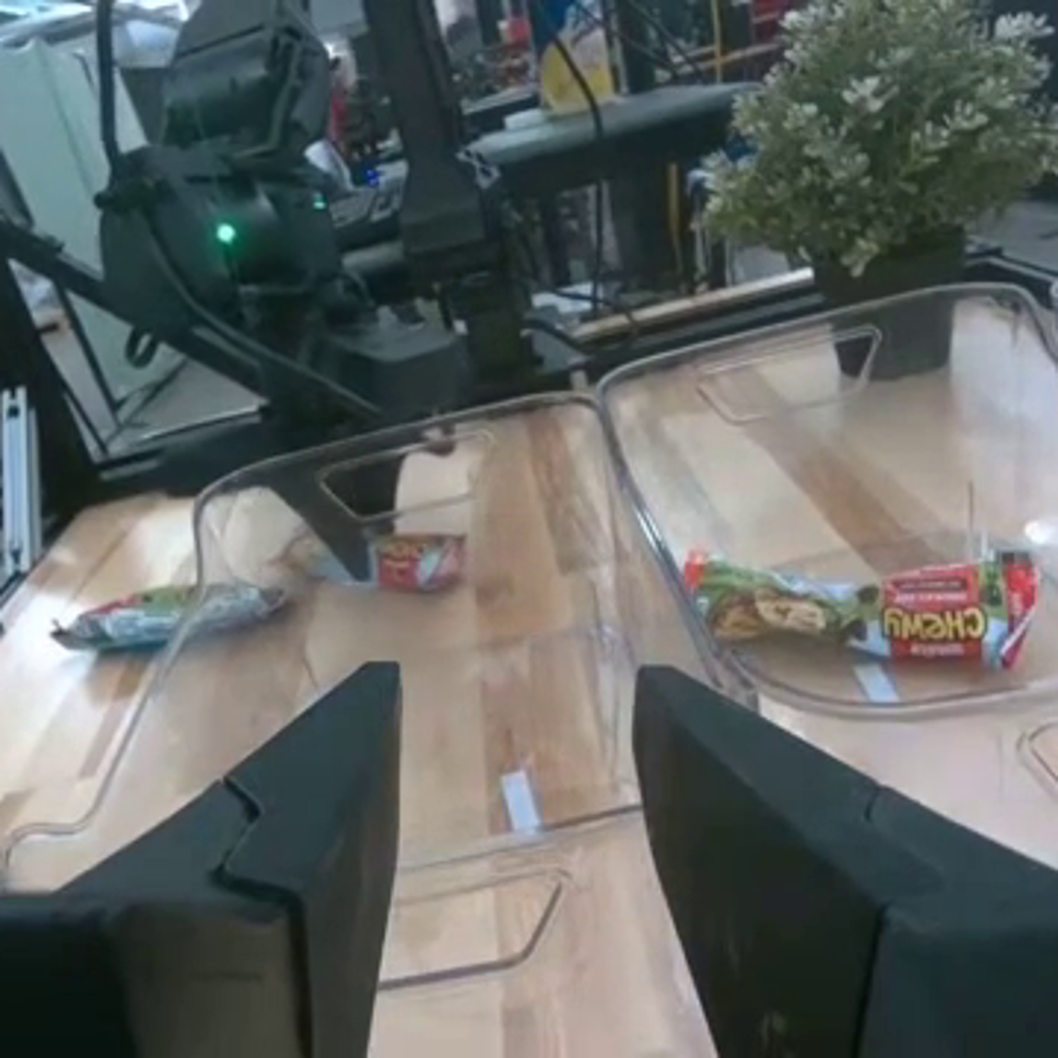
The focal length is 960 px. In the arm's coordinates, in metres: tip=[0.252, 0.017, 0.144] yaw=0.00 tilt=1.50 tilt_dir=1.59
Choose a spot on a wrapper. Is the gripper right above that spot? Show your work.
Wrapper: at (944, 612)
Spot straight below the gripper: below the image
Gap right in the image ≈ 0.152 m
Gap up in the image ≈ 0.214 m
Image right, in the arm's axes = (cos(yaw), sin(yaw)) = (cos(0.00), sin(0.00)) = (1.000, 0.000)
Image up, in the arm's axes = (-sin(yaw), cos(yaw)) = (0.000, 1.000)
Move = gap right × image right + gap up × image up = 0.152 × (1.000, 0.000) + 0.214 × (0.000, 1.000) = (0.152, 0.214) m
New position = tip + move = (0.252, 0.017) + (0.152, 0.214) = (0.404, 0.231) m
Length of the move = √(0.152² + 0.214²) = 0.262 m
Lined up (within 0.02 m)? 0.262 ≥ 0.02, so no
